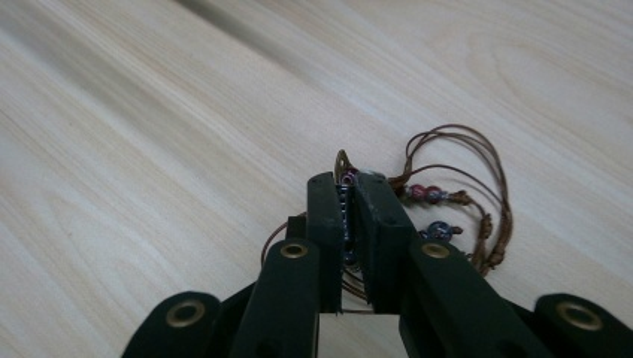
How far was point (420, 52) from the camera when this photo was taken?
6.58 inches

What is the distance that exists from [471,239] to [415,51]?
0.320ft

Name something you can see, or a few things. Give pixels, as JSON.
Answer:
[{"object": "beaded cord bracelet", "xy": [450, 199]}]

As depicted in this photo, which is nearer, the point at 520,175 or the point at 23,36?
the point at 520,175

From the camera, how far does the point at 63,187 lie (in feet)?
0.51

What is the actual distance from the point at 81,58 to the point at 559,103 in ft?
0.82

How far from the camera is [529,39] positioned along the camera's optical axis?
0.545 ft

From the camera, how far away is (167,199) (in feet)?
0.50

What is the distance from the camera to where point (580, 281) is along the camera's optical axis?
133 mm

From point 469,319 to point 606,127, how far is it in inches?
6.15

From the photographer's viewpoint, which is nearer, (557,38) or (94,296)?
(94,296)

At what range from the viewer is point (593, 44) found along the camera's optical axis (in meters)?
0.16

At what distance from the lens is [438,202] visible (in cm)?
14.3

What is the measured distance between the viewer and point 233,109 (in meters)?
0.16

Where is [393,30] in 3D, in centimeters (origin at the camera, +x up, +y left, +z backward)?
(7.9, -4.1, -17.2)

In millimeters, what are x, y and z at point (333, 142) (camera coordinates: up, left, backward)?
(17, -8, -155)

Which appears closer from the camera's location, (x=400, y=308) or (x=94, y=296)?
(x=400, y=308)

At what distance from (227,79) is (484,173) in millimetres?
134
